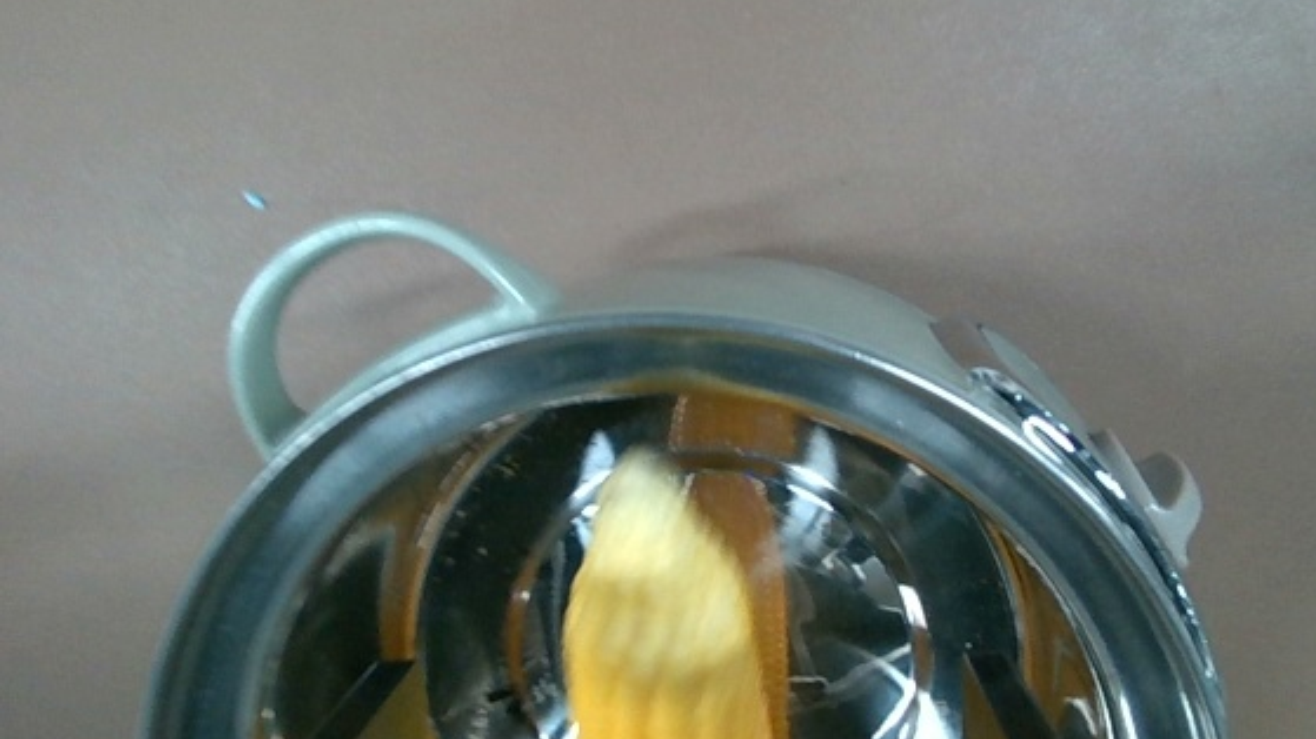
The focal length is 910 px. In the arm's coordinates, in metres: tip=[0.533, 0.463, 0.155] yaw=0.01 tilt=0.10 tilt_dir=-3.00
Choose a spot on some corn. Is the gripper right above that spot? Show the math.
Corn: pixel (674, 707)
Where the gripper would land: (718, 606)
Error right in the picture ~ -0.008 m
Error up in the picture ~ -0.019 m
Picture right, in the arm's axes = (cos(yaw), sin(yaw)) = (cos(0.01), sin(0.01)) = (1.000, 0.010)
Picture up, in the arm's axes = (-sin(yaw), cos(yaw)) = (-0.010, 1.000)
Move = error right * picture right + error up * picture up = -0.008 * (1.000, 0.010) + (-0.019) * (-0.010, 1.000) = (-0.008, -0.019) m
Target = tip + move = (0.533, 0.463) + (-0.008, -0.019) = (0.525, 0.444) m
Length of the move = sqrt((-0.008)**2 + (-0.019)**2) = 0.021 m
Lined up (within 0.02 m)? 0.021 >= 0.02, so no
